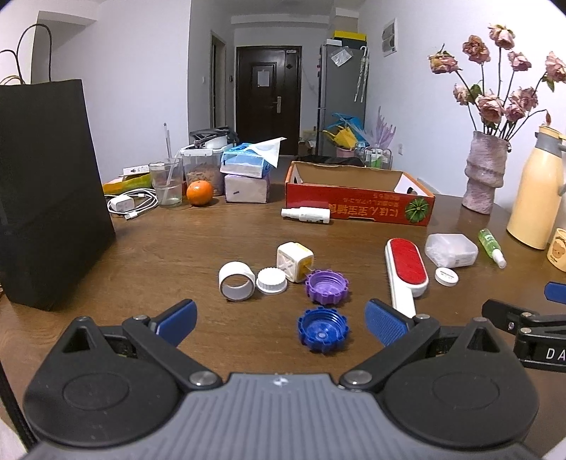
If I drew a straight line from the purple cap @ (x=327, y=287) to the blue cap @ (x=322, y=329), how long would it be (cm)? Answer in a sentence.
The 3D distance between the purple cap @ (x=327, y=287) and the blue cap @ (x=322, y=329) comes to 7.1 cm.
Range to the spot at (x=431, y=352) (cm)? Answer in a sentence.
The spot at (x=431, y=352) is at a depth of 8.2 cm.
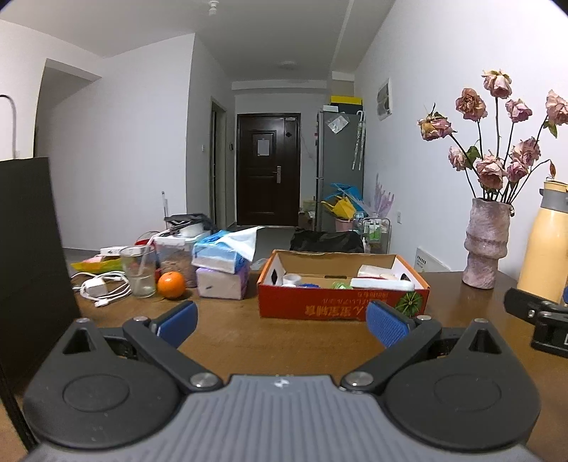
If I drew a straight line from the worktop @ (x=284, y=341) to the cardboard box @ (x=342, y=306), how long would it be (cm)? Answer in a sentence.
The 3D distance between the worktop @ (x=284, y=341) and the cardboard box @ (x=342, y=306) comes to 12.6 cm.
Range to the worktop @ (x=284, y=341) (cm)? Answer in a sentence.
The worktop @ (x=284, y=341) is at a depth of 41.5 cm.
